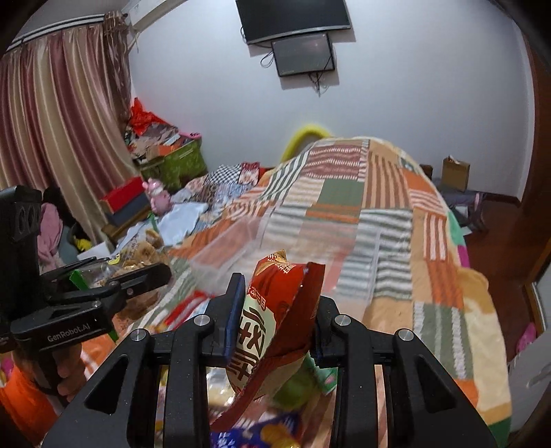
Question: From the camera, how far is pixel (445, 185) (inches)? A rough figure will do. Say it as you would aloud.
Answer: forty-one inches

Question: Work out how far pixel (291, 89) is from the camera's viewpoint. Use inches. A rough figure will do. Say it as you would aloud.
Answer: fifty-one inches

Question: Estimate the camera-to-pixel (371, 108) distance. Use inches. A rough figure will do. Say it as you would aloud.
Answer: forty-seven inches

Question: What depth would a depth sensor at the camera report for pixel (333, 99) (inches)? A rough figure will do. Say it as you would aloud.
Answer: forty-nine inches

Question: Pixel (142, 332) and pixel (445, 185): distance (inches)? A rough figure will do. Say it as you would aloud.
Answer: sixty-three inches

